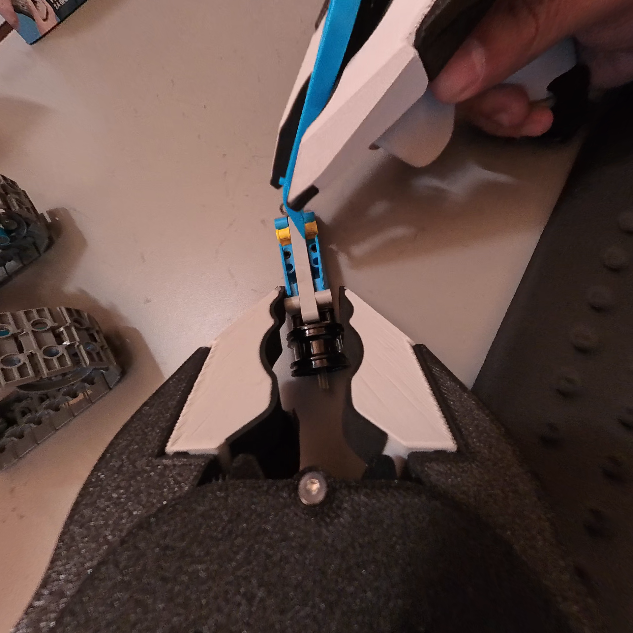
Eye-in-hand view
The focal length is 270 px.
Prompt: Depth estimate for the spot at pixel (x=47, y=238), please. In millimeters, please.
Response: 183 millimeters

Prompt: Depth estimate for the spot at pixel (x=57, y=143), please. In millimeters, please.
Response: 214 millimeters

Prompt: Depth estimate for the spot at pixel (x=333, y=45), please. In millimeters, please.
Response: 92 millimeters

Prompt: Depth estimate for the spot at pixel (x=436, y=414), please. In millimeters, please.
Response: 70 millimeters

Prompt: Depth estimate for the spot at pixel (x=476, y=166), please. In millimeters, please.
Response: 167 millimeters

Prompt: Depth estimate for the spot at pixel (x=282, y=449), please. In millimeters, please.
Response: 138 millimeters

